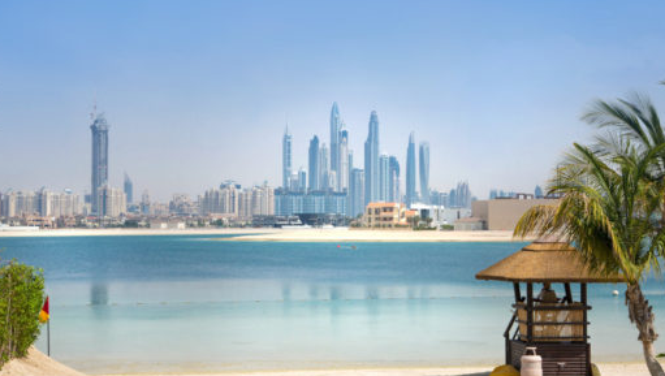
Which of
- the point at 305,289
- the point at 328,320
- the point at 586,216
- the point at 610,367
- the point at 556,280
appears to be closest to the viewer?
the point at 586,216

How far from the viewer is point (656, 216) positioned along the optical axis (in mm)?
12212

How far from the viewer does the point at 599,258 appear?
11194mm

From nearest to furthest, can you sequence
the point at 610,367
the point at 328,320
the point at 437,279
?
the point at 610,367, the point at 328,320, the point at 437,279

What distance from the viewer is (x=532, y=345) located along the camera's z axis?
1413 cm

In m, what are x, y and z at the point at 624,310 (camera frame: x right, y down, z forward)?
(10.76, 4.51, 29.11)

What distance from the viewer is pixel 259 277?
61.6 metres

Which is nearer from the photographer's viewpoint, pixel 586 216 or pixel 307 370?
pixel 586 216

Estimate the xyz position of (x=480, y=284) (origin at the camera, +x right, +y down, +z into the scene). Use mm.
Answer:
(9928, 6446, 52860)

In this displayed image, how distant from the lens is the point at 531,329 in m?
14.2

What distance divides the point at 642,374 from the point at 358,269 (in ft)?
197

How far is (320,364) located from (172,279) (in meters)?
43.2

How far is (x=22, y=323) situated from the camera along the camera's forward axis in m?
11.9

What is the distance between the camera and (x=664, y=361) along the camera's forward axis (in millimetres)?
16869

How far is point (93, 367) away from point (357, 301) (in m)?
18.2

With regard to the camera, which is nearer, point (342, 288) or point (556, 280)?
point (556, 280)

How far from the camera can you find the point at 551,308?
14.3 metres

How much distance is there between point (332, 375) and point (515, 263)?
4.23 metres

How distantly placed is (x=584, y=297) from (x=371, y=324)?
11.8m

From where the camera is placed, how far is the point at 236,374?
16249 millimetres

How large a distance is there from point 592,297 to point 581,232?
25.8m

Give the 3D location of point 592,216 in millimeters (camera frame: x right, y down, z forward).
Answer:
(3624, 399, 10994)
